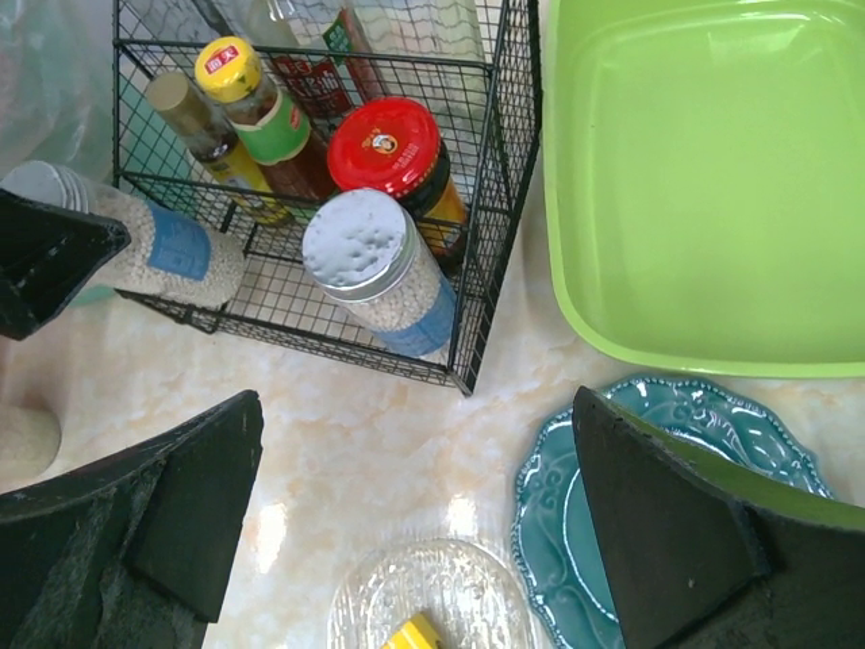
Prompt: How far sideways must you move the gripper to be aligned with the teal plate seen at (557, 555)?
A. 8.8 cm to the right B. 8.8 cm to the left
Response: A

Prompt: Tell me whether the jaws would still fall short of the teal plate once pushed 5 cm along their axis.
A. No B. Yes
Response: A

Prompt: For the next grasp on the red-lidded jar seen at (388, 149), shift left or shift right?
A. right B. left
Response: B

Prompt: teleop check: sideways distance from claw to the rack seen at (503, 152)?
A. 4.9 cm to the left B. 4.9 cm to the right
Response: B

Prompt: What forward advance puts the fingertips level with the rack?
A. 22.1 cm B. 11.1 cm
Response: A

Prompt: Approach-axis distance from fingertips to the red-lidded jar seen at (388, 149), please.
A. 18.5 cm B. 9.8 cm C. 5.2 cm
Response: A

